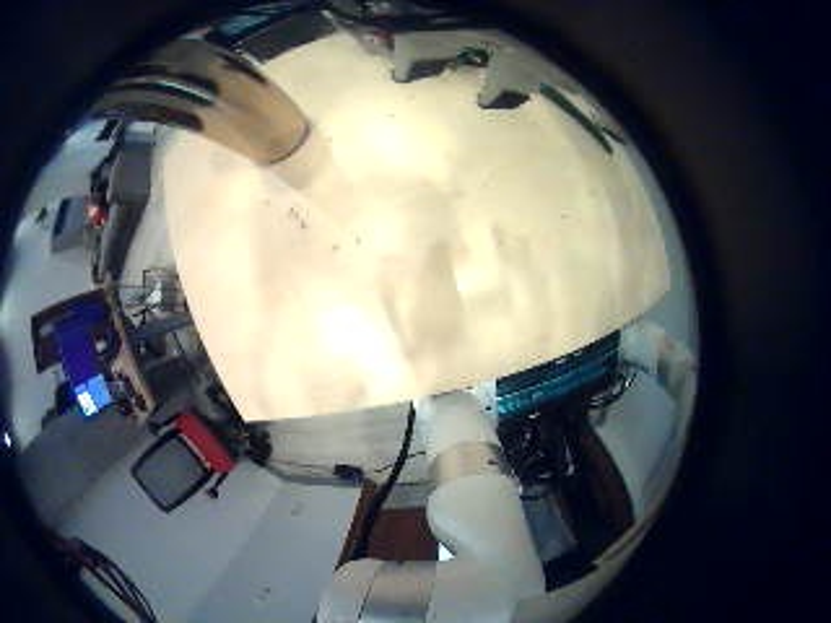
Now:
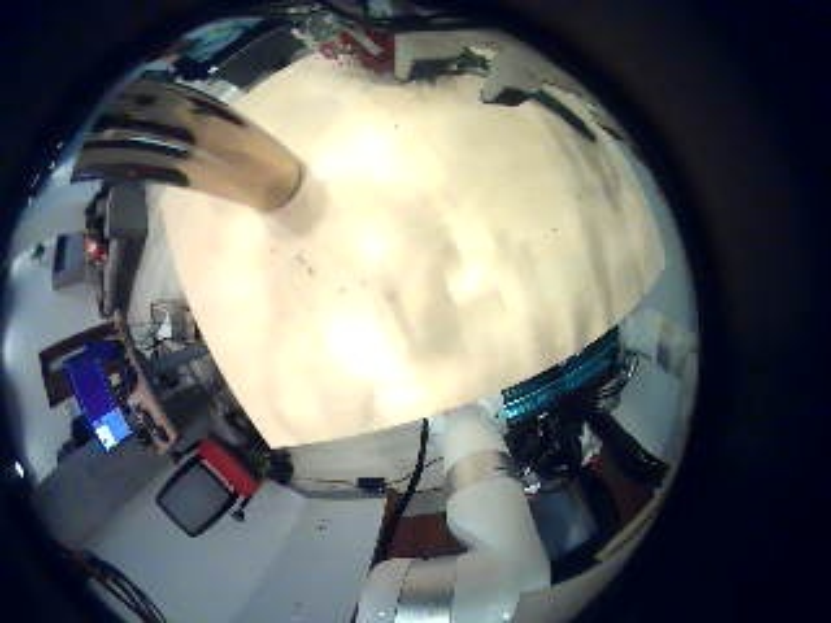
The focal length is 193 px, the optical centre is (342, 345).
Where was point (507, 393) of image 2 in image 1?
[502, 384]
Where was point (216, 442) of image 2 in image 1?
[196, 416]
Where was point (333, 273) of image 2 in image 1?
[327, 231]
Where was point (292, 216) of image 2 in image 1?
[291, 171]
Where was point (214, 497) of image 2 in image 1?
[189, 472]
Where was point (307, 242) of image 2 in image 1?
[303, 197]
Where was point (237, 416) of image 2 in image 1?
[219, 392]
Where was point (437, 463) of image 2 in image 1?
[419, 456]
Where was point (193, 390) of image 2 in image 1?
[177, 362]
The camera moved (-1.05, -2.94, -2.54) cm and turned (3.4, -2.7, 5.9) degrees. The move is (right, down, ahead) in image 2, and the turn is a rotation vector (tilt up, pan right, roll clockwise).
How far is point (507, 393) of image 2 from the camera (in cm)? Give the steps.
Same point in image 1: (502, 384)
Lens distortion: too large to triangulate
Depth by eye ~ 26.5 cm
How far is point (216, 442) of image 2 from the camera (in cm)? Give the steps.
Same point in image 1: (196, 416)
Lens distortion: too large to triangulate
Depth by eye ~ 97.6 cm
